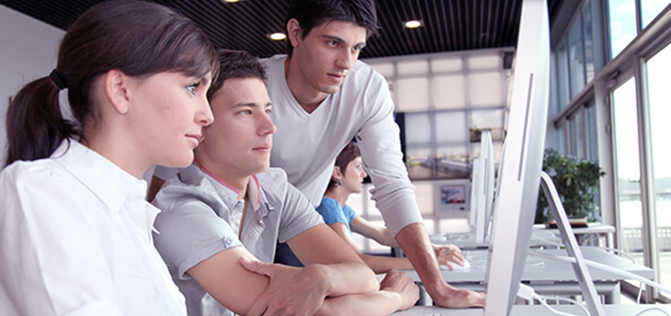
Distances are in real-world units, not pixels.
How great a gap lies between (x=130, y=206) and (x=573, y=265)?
87 centimetres

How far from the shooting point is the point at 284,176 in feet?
5.75

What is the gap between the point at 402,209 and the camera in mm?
2014

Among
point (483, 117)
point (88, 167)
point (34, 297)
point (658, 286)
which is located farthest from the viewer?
point (483, 117)

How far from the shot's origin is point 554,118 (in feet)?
31.1

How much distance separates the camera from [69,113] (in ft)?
3.18

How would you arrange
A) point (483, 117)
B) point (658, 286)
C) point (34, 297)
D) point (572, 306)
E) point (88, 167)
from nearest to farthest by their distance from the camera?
point (34, 297) < point (88, 167) < point (658, 286) < point (572, 306) < point (483, 117)

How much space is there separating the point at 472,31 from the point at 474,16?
767 millimetres

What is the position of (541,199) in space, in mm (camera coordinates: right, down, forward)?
(2259, 456, 6524)

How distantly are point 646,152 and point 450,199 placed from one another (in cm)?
464

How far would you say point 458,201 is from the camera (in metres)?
9.66

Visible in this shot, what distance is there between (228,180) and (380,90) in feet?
2.97

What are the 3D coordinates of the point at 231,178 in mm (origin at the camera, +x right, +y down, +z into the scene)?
(-269, 53, 1523)

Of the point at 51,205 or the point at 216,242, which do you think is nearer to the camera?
the point at 51,205

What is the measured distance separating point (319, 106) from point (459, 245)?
181cm

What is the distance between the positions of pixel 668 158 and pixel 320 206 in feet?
10.8

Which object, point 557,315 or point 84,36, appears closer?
point 84,36

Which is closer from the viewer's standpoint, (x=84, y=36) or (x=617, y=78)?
(x=84, y=36)

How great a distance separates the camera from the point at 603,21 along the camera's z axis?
6.05 meters

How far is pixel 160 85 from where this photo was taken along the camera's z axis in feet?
3.28

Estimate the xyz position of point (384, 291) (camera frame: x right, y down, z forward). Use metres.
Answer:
(0.12, 0.33, 1.48)

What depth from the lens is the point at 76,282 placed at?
0.74 metres

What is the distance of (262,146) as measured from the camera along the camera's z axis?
1521 millimetres
